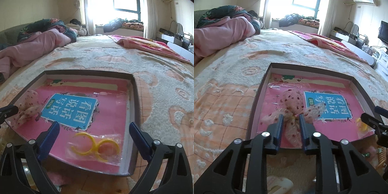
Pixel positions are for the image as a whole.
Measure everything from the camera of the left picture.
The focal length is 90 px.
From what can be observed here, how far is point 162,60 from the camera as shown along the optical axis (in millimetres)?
412

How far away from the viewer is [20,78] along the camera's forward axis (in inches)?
13.71

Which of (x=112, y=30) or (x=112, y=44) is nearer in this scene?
(x=112, y=44)

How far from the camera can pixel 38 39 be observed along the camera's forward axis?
53.2cm

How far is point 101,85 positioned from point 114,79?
39 millimetres

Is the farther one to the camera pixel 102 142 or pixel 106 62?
pixel 106 62

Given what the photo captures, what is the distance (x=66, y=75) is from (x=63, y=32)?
35.03 inches

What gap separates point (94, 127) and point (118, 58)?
35.9 cm

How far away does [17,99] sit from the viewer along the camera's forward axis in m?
0.190

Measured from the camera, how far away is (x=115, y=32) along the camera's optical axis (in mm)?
2047

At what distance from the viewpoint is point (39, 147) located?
58 mm

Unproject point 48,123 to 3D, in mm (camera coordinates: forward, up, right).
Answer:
(162, -55, -100)

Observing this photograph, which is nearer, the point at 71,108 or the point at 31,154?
the point at 31,154

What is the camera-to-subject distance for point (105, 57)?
428mm

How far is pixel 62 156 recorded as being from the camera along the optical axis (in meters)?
0.116

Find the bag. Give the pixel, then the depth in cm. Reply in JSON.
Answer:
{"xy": [95, 148], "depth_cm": 11.3}

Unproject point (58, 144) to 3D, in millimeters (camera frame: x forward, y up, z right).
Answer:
(131, -82, -66)
